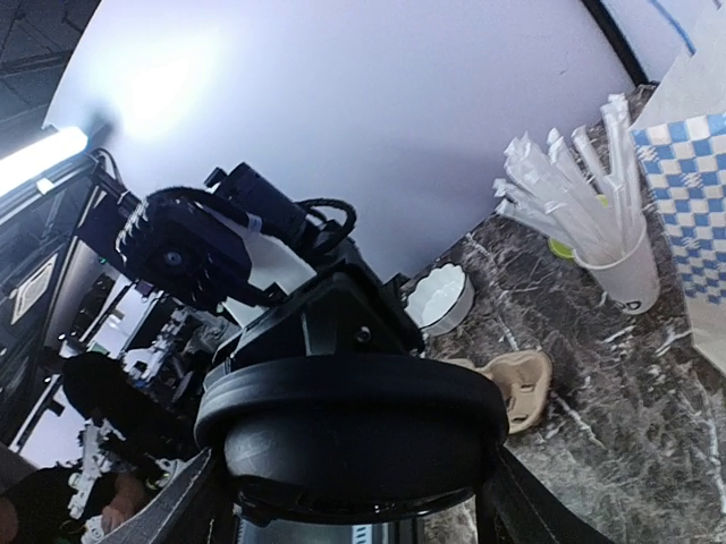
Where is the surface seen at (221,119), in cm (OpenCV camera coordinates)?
(-26.5, -31.2, 71.9)

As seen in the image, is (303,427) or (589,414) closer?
(303,427)

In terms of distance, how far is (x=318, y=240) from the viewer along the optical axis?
0.263 meters

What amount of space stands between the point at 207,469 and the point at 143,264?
10.4cm

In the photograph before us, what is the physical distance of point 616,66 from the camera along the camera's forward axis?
62.0 centimetres

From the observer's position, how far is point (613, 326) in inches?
15.42

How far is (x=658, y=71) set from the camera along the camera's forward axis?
539 millimetres

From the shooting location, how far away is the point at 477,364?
0.541 meters

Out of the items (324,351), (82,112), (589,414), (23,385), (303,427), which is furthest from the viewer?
(23,385)

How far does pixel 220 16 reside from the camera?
1.973 feet

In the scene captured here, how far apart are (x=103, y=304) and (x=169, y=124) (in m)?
4.123

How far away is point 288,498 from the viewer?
0.091m

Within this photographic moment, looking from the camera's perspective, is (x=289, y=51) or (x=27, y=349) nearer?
(x=289, y=51)

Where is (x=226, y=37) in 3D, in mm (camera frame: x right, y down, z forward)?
(-242, -451, 626)

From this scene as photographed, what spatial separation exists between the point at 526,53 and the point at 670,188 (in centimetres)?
61.2

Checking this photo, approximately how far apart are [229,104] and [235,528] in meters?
0.769

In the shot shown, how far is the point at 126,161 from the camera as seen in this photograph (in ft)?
2.511
